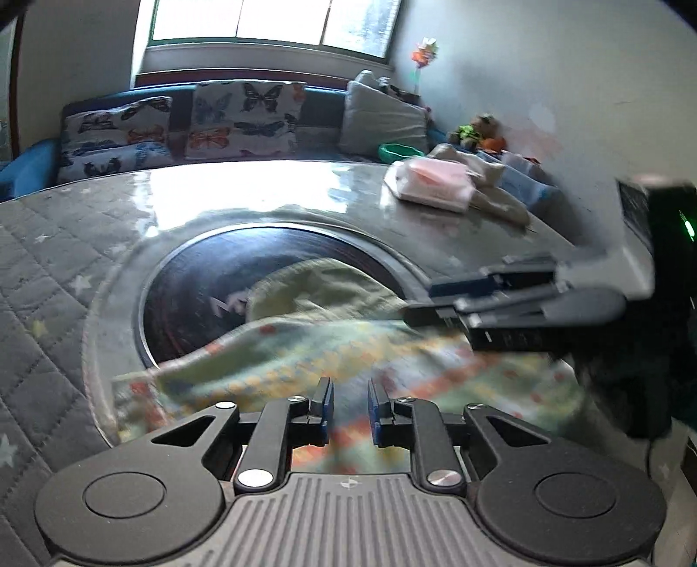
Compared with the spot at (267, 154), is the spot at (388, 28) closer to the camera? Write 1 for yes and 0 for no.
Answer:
0
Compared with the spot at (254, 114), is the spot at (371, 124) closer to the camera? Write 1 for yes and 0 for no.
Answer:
0
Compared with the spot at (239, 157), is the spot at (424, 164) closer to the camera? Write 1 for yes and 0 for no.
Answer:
1
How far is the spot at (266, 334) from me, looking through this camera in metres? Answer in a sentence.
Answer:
I'd estimate 0.20 m.
